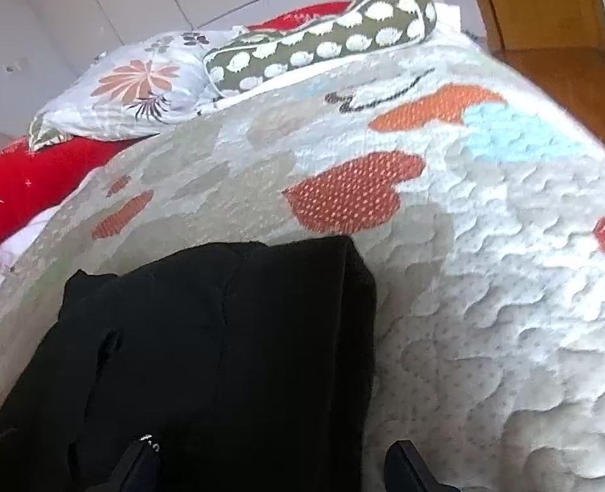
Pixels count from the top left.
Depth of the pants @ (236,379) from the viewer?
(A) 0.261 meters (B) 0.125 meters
(B) 0.125 meters
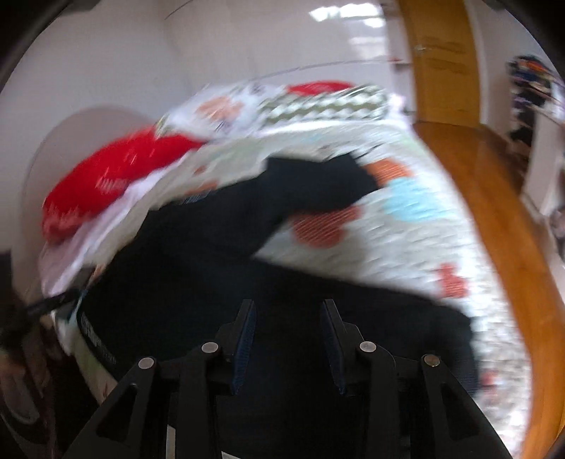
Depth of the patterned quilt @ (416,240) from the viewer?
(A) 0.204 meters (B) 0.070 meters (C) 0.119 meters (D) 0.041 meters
(A) 0.204 meters
